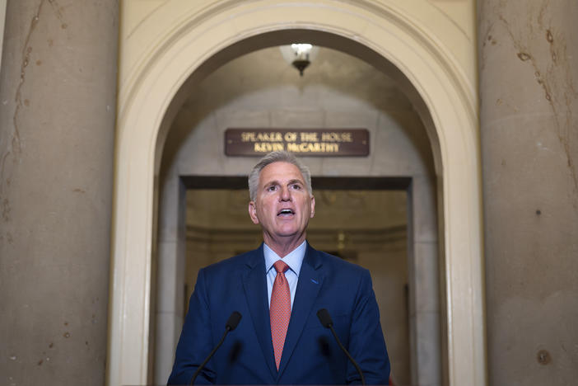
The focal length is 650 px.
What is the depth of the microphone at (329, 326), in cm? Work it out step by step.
Edge pixels: (319, 309), (363, 385)
True size parallel to the image plane: about 28.1 cm
Size in pixels = sqrt((363 - 319)^2 + (385 - 309)^2) = 88 px
Depth = focal length * true size / size in pixels = 650 * 28.1 / 88 = 207.6 cm
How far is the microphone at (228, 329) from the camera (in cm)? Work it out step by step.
Edge pixels: (239, 312), (191, 385)
True size parallel to the image plane: about 28.3 cm
Size in pixels = sqrt((239 - 191)^2 + (385 - 312)^2) = 87 px
Depth = focal length * true size / size in pixels = 650 * 28.3 / 87 = 211.4 cm
